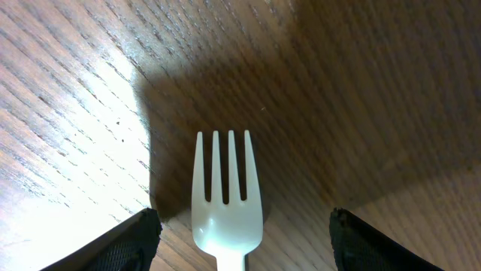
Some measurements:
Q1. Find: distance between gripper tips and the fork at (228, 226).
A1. 0.008 m.

